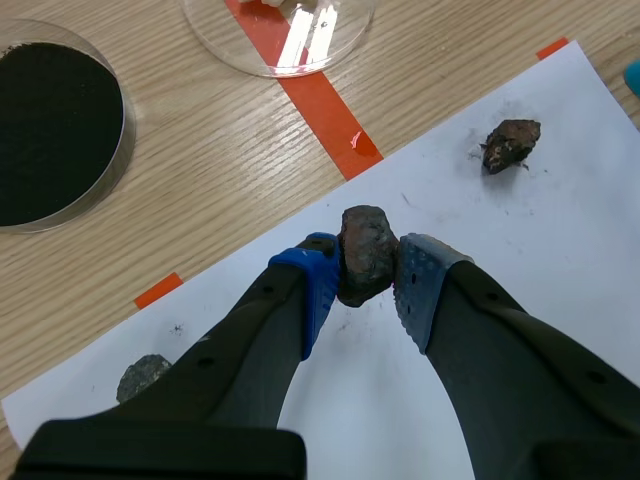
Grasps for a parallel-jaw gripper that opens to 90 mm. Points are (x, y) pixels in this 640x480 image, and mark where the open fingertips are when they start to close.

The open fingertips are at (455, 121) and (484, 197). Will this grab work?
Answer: No

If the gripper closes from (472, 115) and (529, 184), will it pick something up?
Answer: Yes

